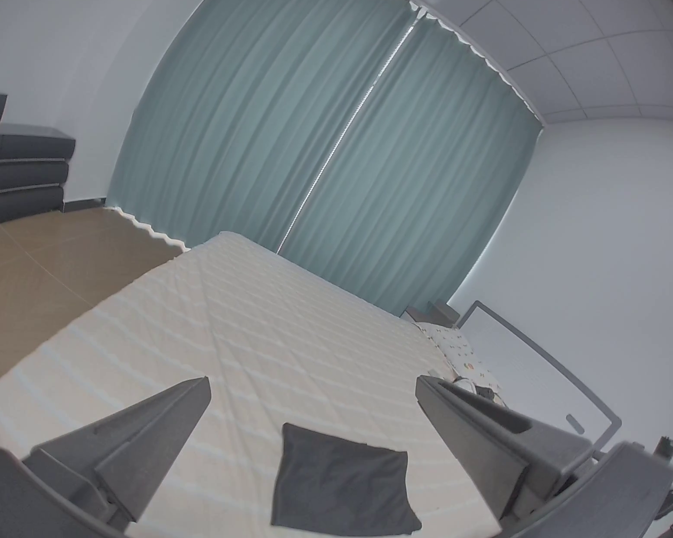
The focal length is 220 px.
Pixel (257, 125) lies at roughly 4.7 feet from the camera.
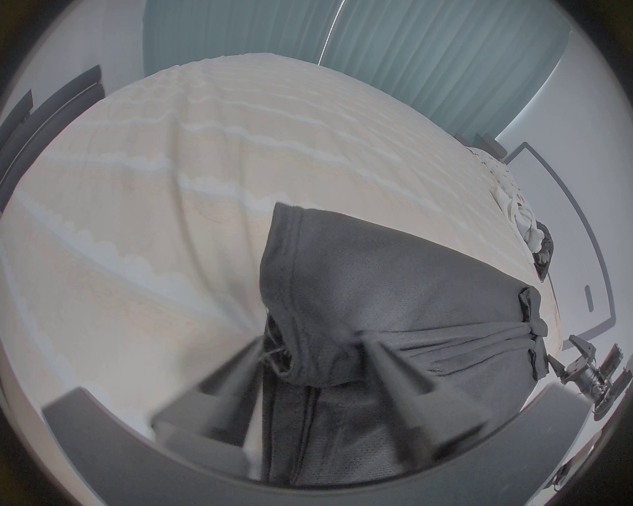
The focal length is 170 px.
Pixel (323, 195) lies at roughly 0.4 feet from the camera.
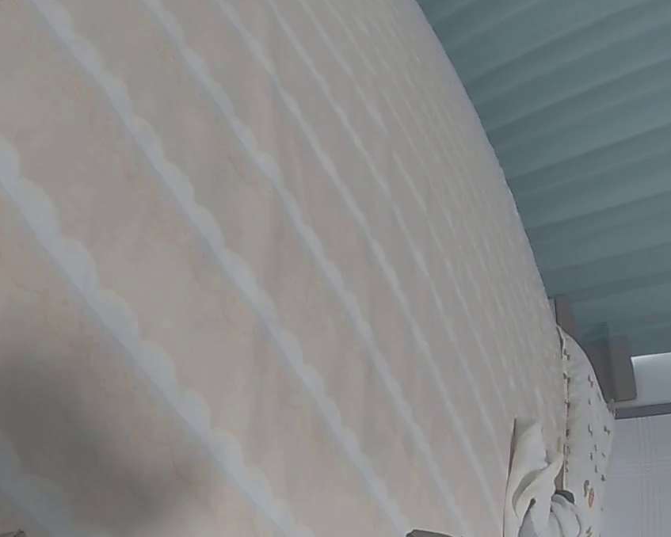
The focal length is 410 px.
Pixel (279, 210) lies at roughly 0.9 feet from the camera.
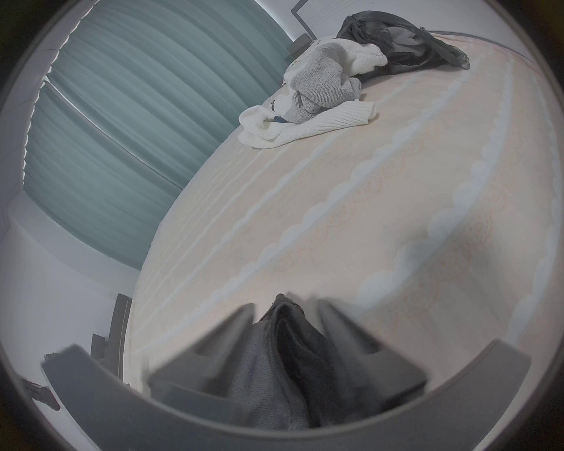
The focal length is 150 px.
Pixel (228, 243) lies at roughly 0.7 feet from the camera.
